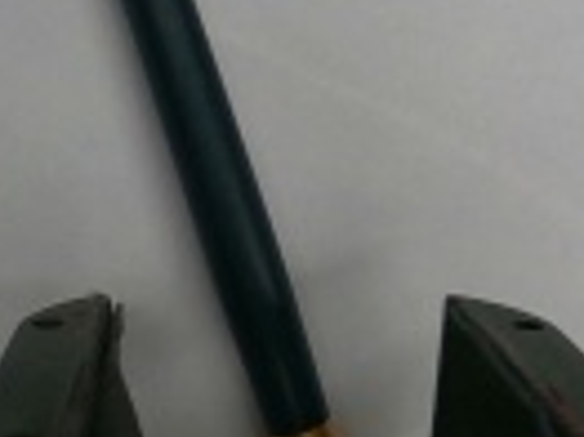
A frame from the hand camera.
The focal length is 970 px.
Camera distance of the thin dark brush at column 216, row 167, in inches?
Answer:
about 4.2 inches
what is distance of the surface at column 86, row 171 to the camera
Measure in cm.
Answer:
about 10.4 centimetres
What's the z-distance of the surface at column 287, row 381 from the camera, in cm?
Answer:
about 10.8 centimetres
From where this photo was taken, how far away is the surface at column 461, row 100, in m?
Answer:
about 0.116 metres
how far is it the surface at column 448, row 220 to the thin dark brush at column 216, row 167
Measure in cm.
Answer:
about 2.9 centimetres
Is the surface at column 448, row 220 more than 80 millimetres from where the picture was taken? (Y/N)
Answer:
Y
